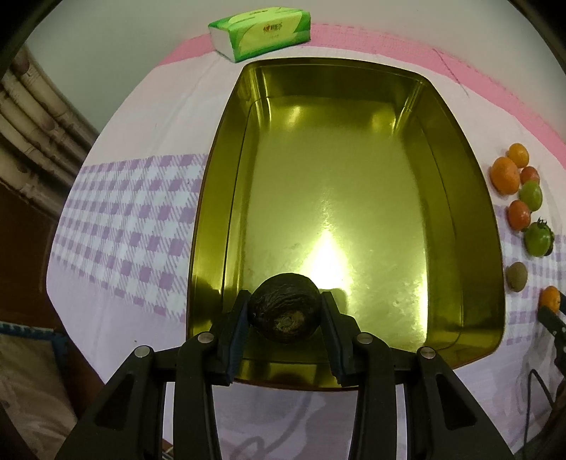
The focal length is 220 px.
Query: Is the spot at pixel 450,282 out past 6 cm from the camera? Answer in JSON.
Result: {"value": true}
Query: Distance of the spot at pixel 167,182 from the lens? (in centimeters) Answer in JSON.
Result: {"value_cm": 17}
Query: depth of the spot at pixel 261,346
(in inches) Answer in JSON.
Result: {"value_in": 5}
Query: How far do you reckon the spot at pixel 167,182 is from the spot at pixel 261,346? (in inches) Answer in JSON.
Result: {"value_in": 6}
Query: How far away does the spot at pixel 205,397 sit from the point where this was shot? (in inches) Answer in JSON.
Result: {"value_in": 2}
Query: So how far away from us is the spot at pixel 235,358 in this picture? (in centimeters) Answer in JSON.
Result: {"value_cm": 7}
